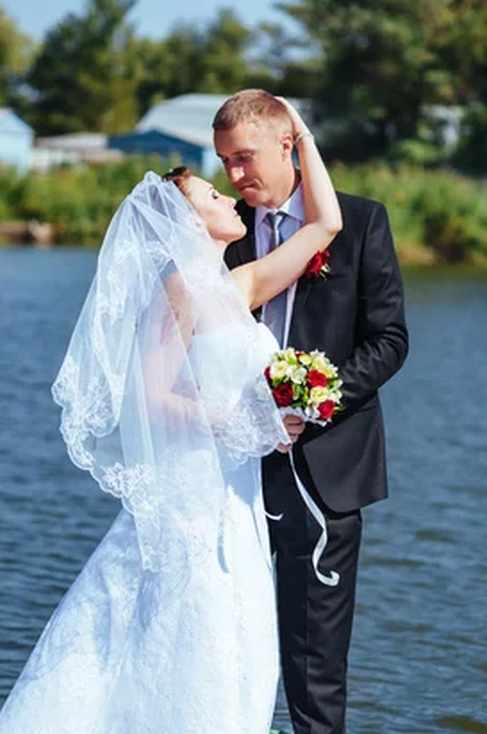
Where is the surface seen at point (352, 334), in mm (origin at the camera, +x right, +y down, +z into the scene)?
(299, -88, 4660)

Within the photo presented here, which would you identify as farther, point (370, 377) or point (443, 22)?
point (443, 22)

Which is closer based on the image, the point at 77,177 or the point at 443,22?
the point at 77,177

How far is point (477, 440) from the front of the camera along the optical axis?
17.2m

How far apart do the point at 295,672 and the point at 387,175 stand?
49450 millimetres

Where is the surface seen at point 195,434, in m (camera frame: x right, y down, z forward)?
(-0.13, 0.18, 4.51)

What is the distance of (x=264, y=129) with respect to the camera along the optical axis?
4.43 meters

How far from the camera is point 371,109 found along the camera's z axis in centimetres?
6562

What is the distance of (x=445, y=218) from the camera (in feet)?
170

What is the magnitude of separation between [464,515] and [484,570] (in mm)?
1859

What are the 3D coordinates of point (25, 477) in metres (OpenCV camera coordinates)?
(-1.79, 0.91, 13.92)

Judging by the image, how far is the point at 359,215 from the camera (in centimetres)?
463

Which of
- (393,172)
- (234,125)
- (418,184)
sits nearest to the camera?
(234,125)

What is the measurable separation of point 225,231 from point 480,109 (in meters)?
55.4

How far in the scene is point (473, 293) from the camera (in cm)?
3910

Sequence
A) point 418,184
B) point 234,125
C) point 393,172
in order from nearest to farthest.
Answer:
point 234,125 < point 418,184 < point 393,172

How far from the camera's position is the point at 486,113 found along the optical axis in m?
58.5

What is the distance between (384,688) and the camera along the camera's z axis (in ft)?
27.9

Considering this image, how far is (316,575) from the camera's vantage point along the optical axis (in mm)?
4539

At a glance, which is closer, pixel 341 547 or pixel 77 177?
pixel 341 547

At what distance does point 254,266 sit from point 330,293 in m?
0.22

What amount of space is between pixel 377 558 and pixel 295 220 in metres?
7.04

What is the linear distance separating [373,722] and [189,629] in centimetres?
377
